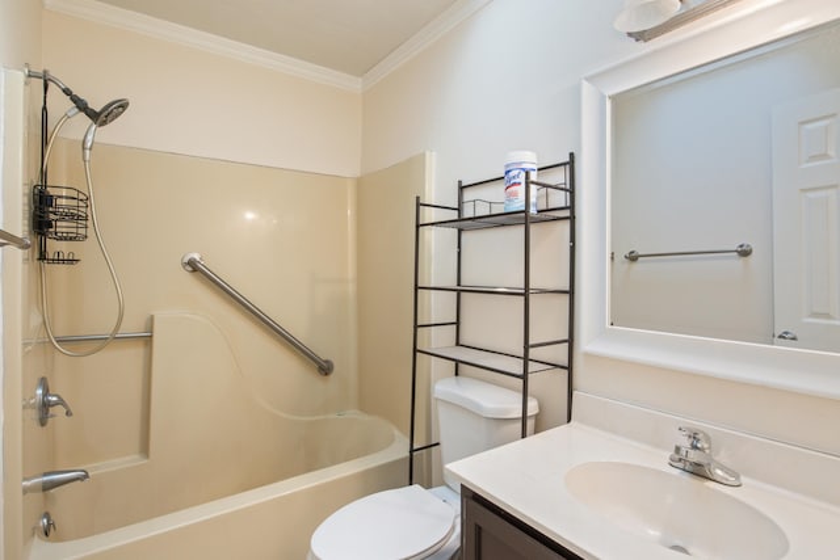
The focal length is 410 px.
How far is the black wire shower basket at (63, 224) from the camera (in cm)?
149.3
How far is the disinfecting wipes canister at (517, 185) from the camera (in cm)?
122.7
